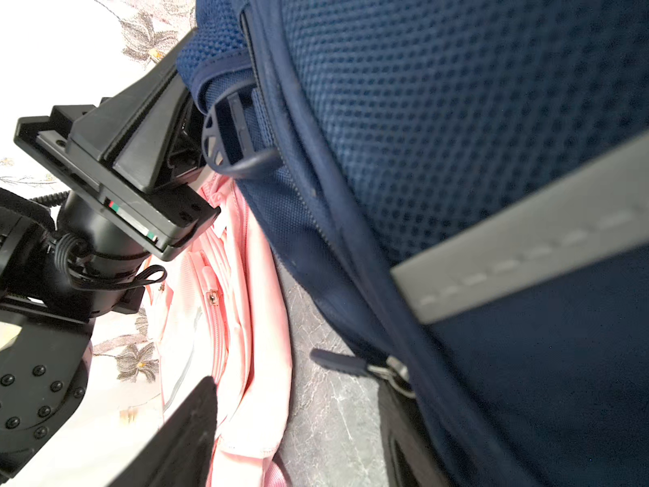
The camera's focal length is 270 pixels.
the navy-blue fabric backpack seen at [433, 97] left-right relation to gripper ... right
